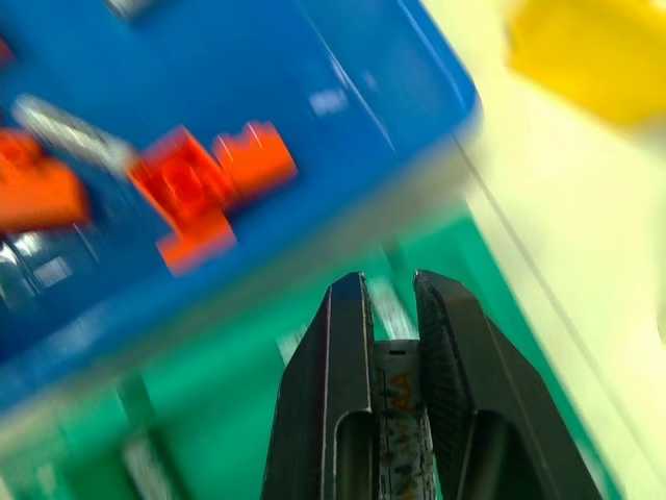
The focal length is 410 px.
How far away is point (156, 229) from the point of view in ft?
0.608

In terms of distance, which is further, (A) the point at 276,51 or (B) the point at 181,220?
(A) the point at 276,51

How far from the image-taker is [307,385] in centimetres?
6.3

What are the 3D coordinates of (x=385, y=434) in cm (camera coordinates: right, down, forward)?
(1.1, 3.6, 8.0)

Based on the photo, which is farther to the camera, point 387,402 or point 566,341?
point 566,341

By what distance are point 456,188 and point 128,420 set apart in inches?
7.62

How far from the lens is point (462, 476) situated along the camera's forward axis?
0.211 feet

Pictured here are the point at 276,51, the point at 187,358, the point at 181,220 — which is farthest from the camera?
the point at 276,51

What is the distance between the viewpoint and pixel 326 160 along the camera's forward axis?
8.32 inches

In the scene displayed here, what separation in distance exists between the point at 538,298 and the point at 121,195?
0.230 meters

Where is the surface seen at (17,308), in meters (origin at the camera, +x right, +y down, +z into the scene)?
(-0.129, 0.024, 0.168)

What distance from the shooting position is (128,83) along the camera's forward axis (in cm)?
19.8

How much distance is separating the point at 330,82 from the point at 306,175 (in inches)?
2.26

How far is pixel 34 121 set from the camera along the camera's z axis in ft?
0.596

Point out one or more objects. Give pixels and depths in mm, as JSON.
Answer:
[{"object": "battery", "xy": [393, 392], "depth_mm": 82}]

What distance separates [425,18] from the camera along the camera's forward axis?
0.184 m

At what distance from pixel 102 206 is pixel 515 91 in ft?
0.806

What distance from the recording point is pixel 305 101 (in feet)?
0.717
